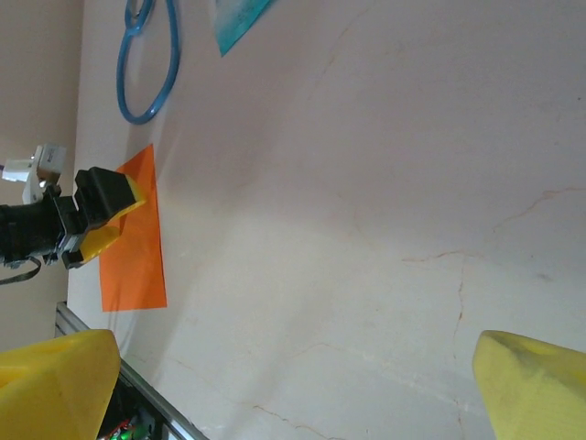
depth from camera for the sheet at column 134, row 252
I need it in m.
About 0.47 metres from the camera.
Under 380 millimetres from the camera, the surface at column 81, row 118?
No.
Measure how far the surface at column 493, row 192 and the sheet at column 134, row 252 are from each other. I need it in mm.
They're about 424 millimetres apart.
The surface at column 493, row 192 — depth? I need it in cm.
Depth: 19 centimetres.
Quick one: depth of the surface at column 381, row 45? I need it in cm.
It's 23 centimetres away.
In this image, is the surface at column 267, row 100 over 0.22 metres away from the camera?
Yes.
